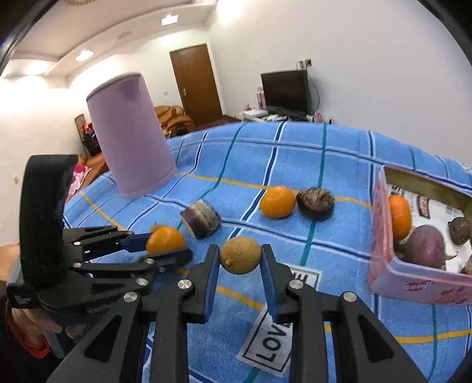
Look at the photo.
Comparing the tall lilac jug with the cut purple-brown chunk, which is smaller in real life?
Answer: cut purple-brown chunk
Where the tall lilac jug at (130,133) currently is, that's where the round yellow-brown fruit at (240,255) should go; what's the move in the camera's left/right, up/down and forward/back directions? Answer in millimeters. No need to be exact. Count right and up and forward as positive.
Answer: [-187, 153, 147]
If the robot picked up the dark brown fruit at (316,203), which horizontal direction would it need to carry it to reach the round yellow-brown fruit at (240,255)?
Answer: left
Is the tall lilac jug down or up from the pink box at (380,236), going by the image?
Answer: up
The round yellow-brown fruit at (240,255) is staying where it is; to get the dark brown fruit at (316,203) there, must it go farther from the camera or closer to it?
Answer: closer
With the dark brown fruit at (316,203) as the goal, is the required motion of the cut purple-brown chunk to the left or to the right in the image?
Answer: right
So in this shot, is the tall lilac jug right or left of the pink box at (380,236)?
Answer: left
